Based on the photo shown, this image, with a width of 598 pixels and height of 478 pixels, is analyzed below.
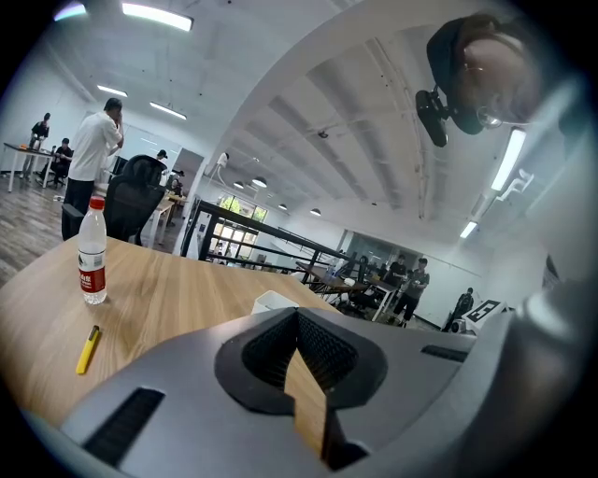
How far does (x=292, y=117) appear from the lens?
2574 mm

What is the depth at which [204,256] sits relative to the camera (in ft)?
3.41

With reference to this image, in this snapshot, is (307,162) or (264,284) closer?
(264,284)

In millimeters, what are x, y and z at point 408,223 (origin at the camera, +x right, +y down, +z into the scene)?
(3878, -562, 4114)

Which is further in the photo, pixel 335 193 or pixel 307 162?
pixel 335 193

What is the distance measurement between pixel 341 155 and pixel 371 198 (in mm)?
2256

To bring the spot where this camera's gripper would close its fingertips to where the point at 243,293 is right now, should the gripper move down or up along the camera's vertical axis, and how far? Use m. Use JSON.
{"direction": "down", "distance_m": 0.160}

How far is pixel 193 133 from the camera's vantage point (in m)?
3.09

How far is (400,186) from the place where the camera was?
3334 millimetres

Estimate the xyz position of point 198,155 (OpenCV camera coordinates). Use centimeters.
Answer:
(-320.1, -275.9, 363.5)

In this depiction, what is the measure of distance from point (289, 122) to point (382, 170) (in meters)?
2.61

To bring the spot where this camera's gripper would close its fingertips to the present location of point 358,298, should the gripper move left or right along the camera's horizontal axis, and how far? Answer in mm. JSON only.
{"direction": "right", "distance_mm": 1090}

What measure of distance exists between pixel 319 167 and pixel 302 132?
141.6 cm

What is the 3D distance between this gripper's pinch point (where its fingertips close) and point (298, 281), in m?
0.87

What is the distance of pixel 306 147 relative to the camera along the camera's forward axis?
3437 millimetres

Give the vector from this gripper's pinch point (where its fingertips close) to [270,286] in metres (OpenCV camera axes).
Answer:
(-0.142, 0.183, 0.580)

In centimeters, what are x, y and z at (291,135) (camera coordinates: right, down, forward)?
(-14.9, -270.3, 316.4)

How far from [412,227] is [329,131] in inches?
159.35

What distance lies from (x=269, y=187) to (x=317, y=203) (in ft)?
6.98

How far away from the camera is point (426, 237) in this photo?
3.70 m

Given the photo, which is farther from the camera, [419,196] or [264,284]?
[419,196]

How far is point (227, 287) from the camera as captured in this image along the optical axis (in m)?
0.51

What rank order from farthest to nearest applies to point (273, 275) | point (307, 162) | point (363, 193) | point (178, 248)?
point (363, 193) → point (307, 162) → point (178, 248) → point (273, 275)

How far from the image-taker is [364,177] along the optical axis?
3.83 metres

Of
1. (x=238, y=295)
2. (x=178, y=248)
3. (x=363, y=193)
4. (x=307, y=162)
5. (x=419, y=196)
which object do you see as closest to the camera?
(x=238, y=295)

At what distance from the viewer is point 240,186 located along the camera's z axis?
5.13 metres

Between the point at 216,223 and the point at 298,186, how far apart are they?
510.3 centimetres
